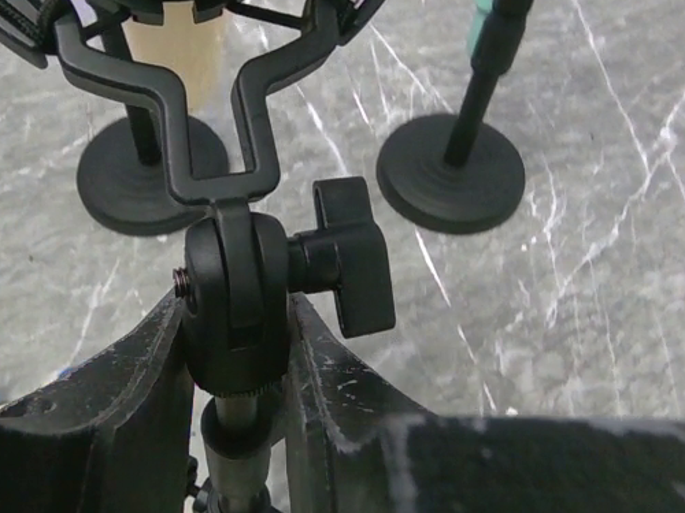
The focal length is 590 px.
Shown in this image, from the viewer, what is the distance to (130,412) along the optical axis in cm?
7.1

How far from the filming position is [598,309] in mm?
416

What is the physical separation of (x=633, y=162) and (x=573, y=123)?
0.054 metres

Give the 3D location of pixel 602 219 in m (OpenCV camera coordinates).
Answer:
(0.188, -0.028, 0.457)

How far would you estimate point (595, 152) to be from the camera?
0.491m

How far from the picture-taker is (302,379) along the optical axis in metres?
0.091

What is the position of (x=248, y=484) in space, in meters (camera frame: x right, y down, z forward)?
(-0.025, 0.060, 0.156)

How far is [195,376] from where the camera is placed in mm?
117

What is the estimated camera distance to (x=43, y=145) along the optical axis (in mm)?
449

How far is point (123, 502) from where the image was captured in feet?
0.214

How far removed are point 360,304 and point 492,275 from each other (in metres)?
0.319

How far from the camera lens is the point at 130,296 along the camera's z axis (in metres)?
0.389

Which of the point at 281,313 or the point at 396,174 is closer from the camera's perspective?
the point at 281,313

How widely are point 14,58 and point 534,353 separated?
49.5 centimetres

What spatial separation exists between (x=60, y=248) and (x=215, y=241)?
1.140 ft

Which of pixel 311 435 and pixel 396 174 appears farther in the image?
pixel 396 174

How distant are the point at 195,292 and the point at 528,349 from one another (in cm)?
32.6

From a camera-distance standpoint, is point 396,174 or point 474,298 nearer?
point 474,298

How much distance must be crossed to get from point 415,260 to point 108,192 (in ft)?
0.739

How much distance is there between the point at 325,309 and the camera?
39.5 centimetres

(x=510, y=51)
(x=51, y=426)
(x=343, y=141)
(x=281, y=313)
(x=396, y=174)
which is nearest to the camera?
(x=51, y=426)

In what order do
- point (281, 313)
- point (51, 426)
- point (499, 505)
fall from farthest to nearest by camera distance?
point (281, 313)
point (51, 426)
point (499, 505)

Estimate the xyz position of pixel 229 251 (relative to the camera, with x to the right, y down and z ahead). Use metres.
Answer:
(-0.020, -0.001, 0.104)
